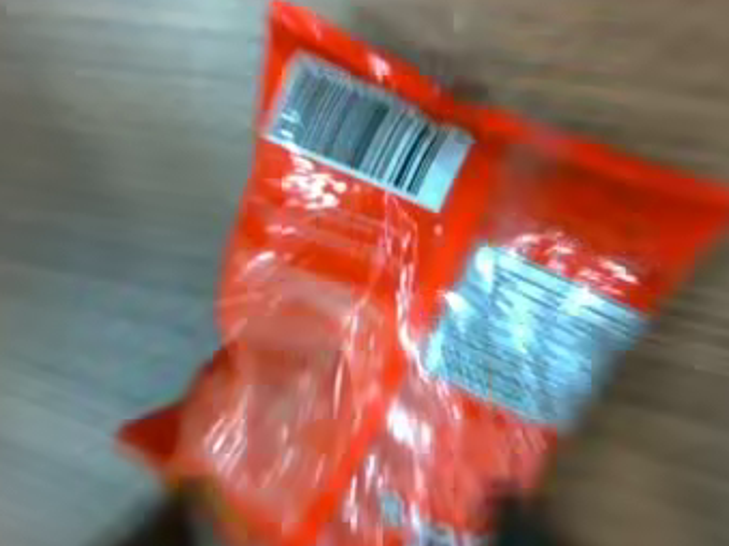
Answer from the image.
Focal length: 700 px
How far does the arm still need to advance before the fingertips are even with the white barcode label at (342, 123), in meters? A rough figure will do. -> 0.07
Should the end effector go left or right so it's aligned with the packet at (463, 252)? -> right
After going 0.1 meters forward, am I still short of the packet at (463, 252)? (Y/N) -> N
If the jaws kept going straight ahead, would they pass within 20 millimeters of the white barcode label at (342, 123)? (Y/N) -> N
